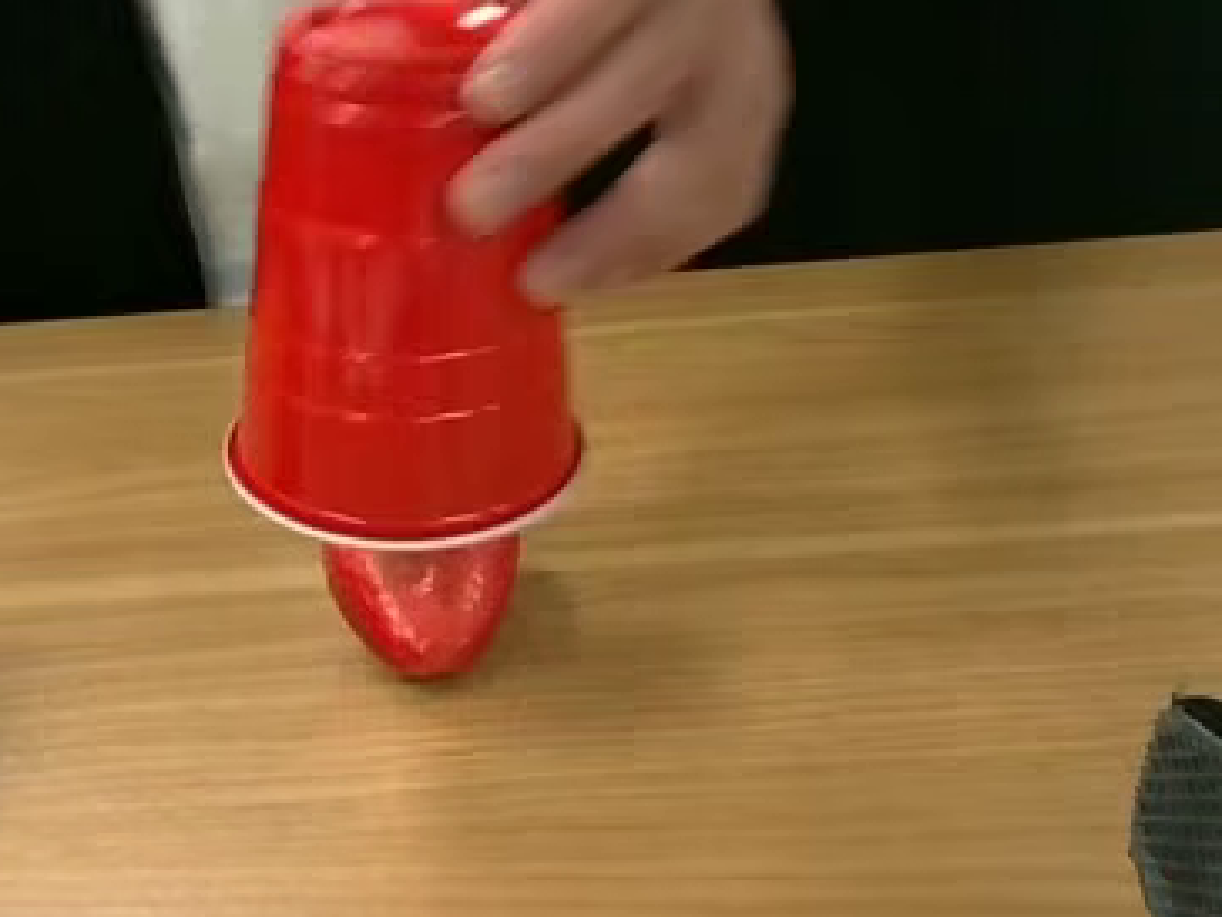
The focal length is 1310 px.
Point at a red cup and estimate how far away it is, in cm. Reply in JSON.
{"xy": [404, 424], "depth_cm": 29.7}
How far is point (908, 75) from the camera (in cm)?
74.3
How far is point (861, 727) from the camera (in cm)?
34.6
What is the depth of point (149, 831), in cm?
34.0
